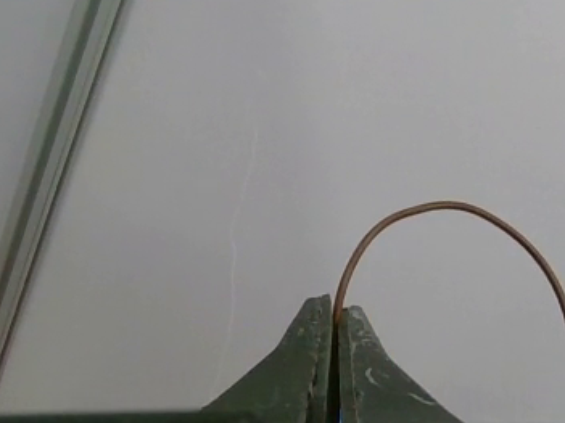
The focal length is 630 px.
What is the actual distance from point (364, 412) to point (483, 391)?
1.756ft

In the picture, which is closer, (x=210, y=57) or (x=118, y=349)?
(x=210, y=57)

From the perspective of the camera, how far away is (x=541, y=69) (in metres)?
0.479

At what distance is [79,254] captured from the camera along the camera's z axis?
62.5cm

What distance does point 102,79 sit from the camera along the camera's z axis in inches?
22.59

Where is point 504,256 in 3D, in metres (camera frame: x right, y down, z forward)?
(0.192, 0.039, 0.525)

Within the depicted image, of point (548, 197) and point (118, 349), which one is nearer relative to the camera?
point (548, 197)

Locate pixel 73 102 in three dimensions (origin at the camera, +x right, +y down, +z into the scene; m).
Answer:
(-0.181, -0.095, 0.573)

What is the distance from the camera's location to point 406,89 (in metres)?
0.509

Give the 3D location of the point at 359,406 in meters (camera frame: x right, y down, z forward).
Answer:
(0.010, 0.026, 0.082)

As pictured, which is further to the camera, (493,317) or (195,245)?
(195,245)

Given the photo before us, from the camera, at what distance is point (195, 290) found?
60.5cm

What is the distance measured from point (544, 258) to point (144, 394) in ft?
1.371

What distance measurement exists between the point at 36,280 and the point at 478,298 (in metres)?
0.430

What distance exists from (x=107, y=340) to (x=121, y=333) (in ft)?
0.062

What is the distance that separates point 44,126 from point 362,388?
1.797 ft

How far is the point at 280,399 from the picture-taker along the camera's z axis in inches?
3.49

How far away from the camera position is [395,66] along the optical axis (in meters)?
0.506

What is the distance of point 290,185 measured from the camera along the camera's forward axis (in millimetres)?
555

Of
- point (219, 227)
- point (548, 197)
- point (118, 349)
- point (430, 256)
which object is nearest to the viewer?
point (548, 197)

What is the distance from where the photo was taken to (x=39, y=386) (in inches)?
26.81

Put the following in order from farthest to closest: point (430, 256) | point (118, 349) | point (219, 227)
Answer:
point (118, 349) > point (219, 227) > point (430, 256)

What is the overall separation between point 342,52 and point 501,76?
129mm
